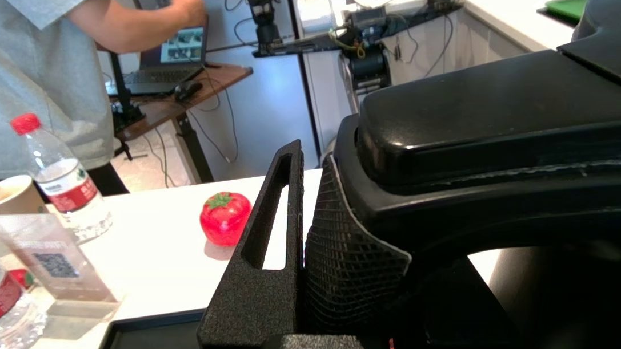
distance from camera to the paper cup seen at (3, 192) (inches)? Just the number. 23.0
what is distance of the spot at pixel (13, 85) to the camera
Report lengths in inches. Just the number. 31.3
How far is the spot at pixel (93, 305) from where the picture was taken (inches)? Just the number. 18.8
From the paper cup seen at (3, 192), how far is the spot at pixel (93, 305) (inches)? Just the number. 10.9
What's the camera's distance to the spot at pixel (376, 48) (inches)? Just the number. 54.4
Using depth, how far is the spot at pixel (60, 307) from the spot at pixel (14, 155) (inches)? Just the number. 22.4
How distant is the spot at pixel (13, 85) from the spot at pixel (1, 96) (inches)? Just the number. 1.4
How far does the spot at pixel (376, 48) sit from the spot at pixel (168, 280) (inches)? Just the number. 45.8
